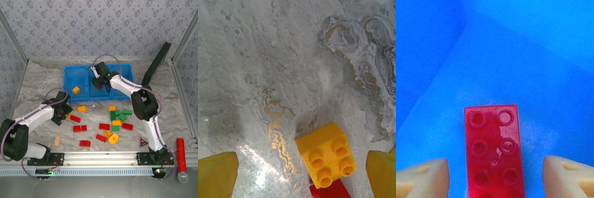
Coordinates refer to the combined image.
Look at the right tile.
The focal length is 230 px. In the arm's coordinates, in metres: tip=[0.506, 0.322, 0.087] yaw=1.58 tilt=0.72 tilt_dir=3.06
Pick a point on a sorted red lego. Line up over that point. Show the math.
Sorted red lego: at (494, 160)
Where the gripper would land: (491, 162)
Gap right in the picture ~ 0.002 m
Gap up in the picture ~ 0.001 m
Picture right, in the arm's axes = (cos(yaw), sin(yaw)) = (cos(1.58), sin(1.58)) = (-0.009, 1.000)
Picture up, in the arm's axes = (-sin(yaw), cos(yaw)) = (-1.000, -0.009)
Move = gap right * picture right + gap up * picture up = 0.002 * (-0.009, 1.000) + 0.001 * (-1.000, -0.009) = (-0.001, 0.002) m
New position = tip + move = (0.506, 0.322) + (-0.001, 0.002) = (0.505, 0.324) m
Length of the move = sqrt((-0.001)**2 + 0.002**2) = 0.002 m
Lined up to begin with (within 0.02 m)? 0.002 < 0.02, so yes
